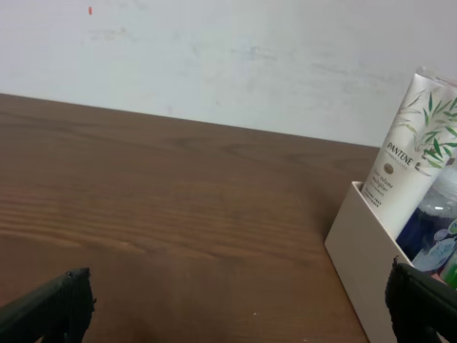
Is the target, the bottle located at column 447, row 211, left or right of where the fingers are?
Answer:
Right.
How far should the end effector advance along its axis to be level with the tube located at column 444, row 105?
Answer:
16.7cm.
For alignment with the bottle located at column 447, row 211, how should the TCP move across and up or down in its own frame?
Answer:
Right: 20.4cm, then down: 9.0cm.
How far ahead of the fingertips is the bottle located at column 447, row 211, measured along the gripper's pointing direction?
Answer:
17.6cm.
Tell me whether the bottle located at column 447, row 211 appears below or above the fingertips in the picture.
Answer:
Above.
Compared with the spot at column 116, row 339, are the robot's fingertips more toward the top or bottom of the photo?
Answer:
Top.
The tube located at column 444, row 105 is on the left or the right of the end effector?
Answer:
Right.
